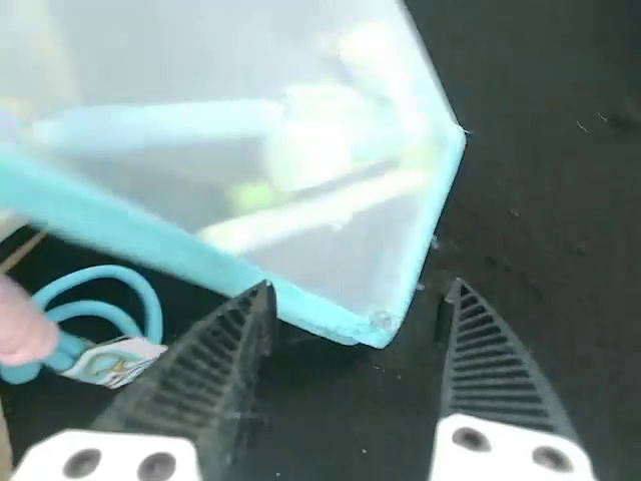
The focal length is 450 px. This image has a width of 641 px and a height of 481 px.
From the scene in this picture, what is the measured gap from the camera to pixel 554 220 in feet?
0.887

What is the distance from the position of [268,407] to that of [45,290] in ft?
0.359

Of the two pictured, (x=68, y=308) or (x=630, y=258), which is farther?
(x=630, y=258)

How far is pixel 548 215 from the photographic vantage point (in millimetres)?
270

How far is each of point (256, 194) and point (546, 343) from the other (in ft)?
0.579

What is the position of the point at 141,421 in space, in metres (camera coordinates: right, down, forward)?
(-0.032, 0.034, 0.083)

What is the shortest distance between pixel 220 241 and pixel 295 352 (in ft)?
0.212

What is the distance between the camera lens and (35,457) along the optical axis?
72mm

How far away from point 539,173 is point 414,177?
82 mm

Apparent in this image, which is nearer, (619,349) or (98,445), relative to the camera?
(98,445)

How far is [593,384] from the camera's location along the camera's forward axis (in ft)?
0.825

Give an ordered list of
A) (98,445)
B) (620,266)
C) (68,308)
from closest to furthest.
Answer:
(98,445), (68,308), (620,266)

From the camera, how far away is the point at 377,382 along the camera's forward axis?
0.728 ft

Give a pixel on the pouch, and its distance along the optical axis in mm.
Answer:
(299, 170), 242 mm

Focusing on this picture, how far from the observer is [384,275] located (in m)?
0.239

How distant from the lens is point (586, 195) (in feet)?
0.923

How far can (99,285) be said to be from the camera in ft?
0.667

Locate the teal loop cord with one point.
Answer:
(99, 300)

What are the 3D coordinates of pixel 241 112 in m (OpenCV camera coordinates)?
(-0.039, -0.065, 0.240)
